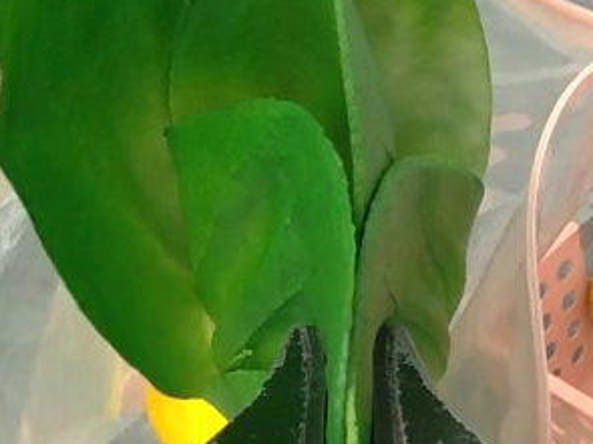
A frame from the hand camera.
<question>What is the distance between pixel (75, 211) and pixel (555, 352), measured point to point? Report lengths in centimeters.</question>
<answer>approximately 24.1 centimeters</answer>
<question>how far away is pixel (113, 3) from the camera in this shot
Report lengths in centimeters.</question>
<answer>approximately 13.3 centimeters</answer>
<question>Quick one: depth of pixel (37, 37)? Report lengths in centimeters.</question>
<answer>approximately 13.0 centimeters</answer>
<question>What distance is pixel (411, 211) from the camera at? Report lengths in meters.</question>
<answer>approximately 0.123 meters</answer>
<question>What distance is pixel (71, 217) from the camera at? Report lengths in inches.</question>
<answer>approximately 5.5 inches</answer>
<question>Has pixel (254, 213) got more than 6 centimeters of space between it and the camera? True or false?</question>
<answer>true</answer>
